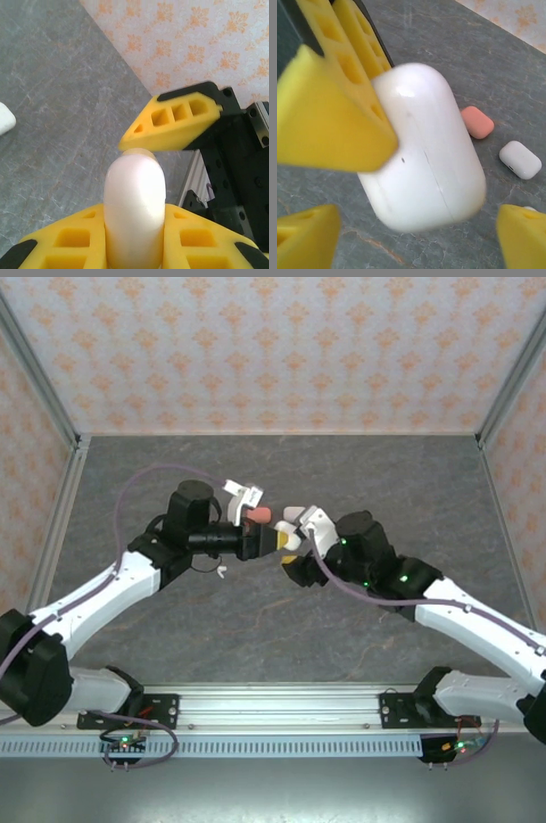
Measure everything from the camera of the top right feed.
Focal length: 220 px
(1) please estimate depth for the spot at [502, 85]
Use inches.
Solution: Approximately 17.0 in.
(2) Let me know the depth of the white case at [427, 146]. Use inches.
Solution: Its depth is about 2.8 in.
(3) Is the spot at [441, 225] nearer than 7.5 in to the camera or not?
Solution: yep
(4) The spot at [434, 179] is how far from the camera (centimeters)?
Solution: The camera is 7.1 cm from the spot at [434, 179].
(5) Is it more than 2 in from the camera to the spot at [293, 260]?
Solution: yep
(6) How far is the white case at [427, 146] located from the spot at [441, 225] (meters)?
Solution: They're about 0.030 m apart.
